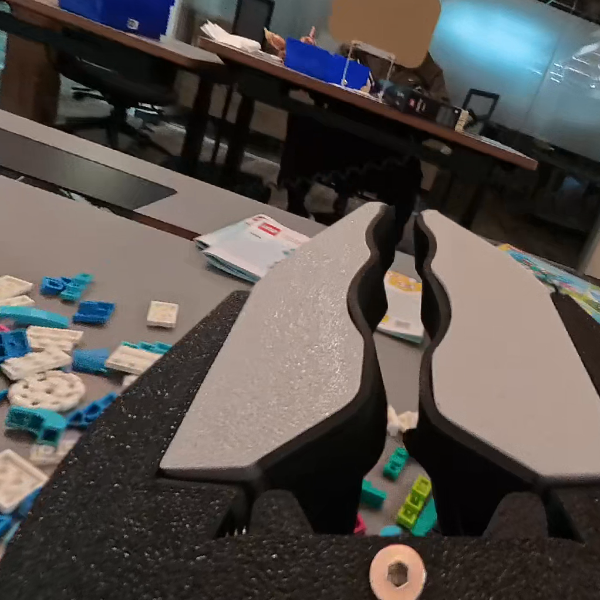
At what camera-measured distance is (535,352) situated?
0.075 m

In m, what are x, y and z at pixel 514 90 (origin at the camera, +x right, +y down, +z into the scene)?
(1.696, -1.643, 3.274)

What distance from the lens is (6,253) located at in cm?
36.3

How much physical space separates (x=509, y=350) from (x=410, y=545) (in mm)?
38

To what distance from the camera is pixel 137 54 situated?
168.3 centimetres

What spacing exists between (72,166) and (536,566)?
1.894ft

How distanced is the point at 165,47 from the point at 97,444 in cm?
186.0

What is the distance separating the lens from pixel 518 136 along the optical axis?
11.147 feet

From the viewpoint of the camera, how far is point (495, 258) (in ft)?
0.318

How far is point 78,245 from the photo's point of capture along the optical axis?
0.394m

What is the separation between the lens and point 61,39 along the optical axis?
179.8cm

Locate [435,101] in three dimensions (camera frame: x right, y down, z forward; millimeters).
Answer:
(466, -667, 1461)

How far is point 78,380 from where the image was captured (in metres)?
0.267

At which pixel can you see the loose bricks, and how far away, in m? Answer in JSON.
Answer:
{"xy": [20, 355], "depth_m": 0.273}
